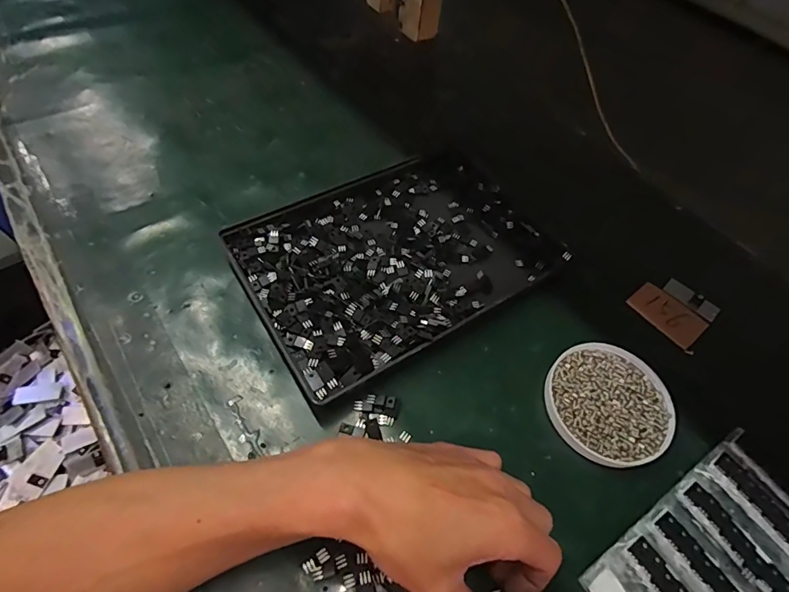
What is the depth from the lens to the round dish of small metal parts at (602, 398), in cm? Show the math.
Edge pixels: (545, 405), (673, 405)
True size across the line of sight ≈ 10.4 cm
Size in pixels = 673 − 545 = 128 px
Focal length ≈ 450 px
Depth = focal length × true size ÷ size in pixels = 450 × 10.4 ÷ 128 = 36.6 cm
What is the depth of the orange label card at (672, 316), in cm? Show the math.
Edge pixels: (637, 289), (698, 338)
True size across the line of sight ≈ 7.5 cm
Size in pixels = √((698 − 637)² + (338 − 289)²) = 78 px
Depth = focal length × true size ÷ size in pixels = 450 × 7.5 ÷ 78 = 43.3 cm
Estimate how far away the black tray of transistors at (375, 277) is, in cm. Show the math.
Edge pixels: (262, 324), (498, 187)
True size across the line of sight ≈ 26.0 cm
Size in pixels = √((498 − 262)² + (324 − 187)²) = 273 px
Depth = focal length × true size ÷ size in pixels = 450 × 26.0 ÷ 273 = 42.9 cm
